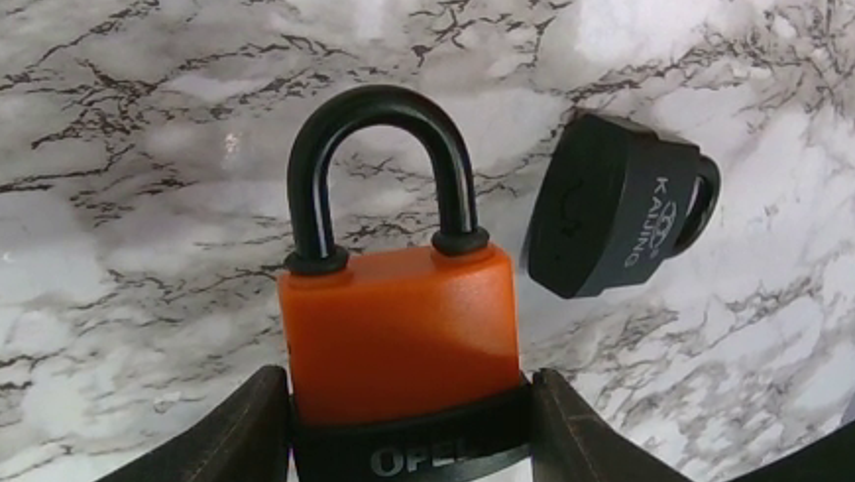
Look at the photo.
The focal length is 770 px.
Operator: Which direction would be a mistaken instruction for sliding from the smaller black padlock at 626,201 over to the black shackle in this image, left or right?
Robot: right
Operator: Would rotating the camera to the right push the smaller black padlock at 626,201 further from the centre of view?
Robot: no
